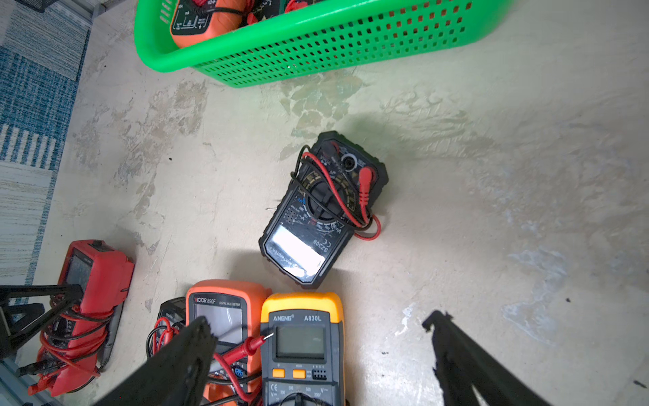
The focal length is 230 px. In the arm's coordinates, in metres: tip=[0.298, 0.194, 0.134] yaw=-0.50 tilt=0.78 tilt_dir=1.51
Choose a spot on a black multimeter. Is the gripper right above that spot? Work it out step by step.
Black multimeter: pixel (322, 210)
Spot straight below the gripper: (373, 293)
Offset right in the image: about -0.031 m
Offset up in the image: about 0.063 m
Image right, in the arm's axes = (cos(yaw), sin(yaw)) = (cos(-0.50), sin(-0.50)) = (0.878, -0.479)
Image up, in the arm's axes = (-sin(yaw), cos(yaw)) = (0.479, 0.878)
Move = offset right * image right + offset up * image up = -0.031 * (0.878, -0.479) + 0.063 * (0.479, 0.878) = (0.003, 0.070) m
Goal = tip + move = (0.298, 0.194) + (0.003, 0.070) = (0.301, 0.264) m
Length of the move = sqrt(0.003^2 + 0.070^2) = 0.070 m
Lined up (within 0.02 m)? 0.070 >= 0.02, so no
